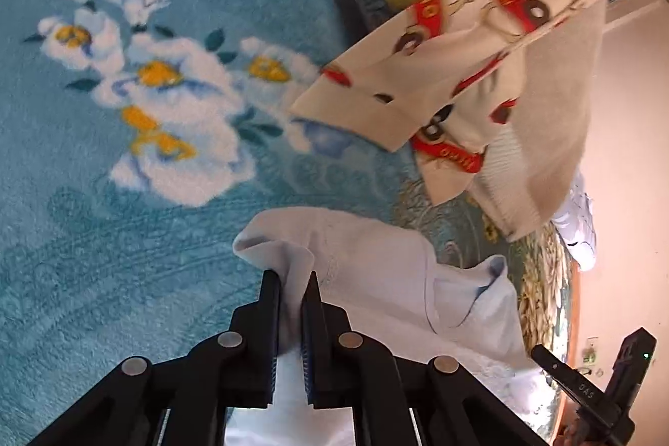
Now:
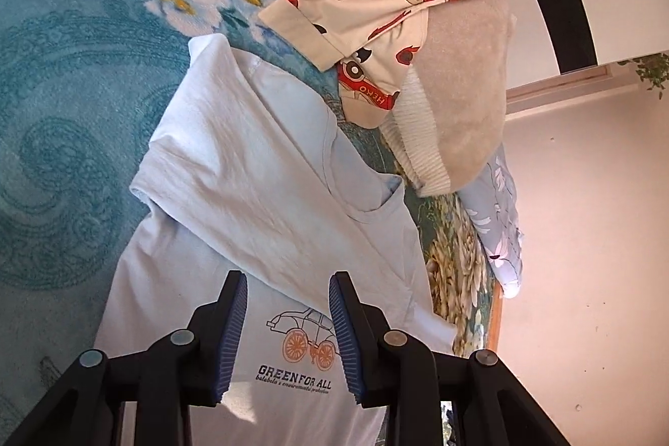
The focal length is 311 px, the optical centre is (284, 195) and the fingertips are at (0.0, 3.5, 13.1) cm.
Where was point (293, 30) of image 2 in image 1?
[350, 112]
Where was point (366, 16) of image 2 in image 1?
[448, 71]
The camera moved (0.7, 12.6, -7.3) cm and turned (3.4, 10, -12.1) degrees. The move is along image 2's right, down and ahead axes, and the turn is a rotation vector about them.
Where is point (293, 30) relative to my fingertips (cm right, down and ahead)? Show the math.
In image 1: (350, 112)
Lens distortion: too large to triangulate
Estimated depth ≈ 27.3 cm
Right of the camera ≈ 0.9 cm
Down from the camera ≈ -16.1 cm
From the fingertips = (right, down, depth) - fingertips = (0.9, -16.1, 27.3) - (0.0, 3.5, 13.1) = (0.9, -19.6, 14.2) cm
Between the fingers? no
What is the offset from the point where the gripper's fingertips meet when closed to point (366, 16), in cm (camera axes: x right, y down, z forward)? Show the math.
In image 1: (448, 71)
Lens distortion: too large to triangulate
Estimated depth ≈ 26.0 cm
Right of the camera ≈ 8.0 cm
Down from the camera ≈ -17.5 cm
From the fingertips = (right, down, depth) - fingertips = (8.0, -17.5, 26.0) - (0.0, 3.5, 13.1) = (8.0, -21.0, 12.9) cm
Between the fingers? no
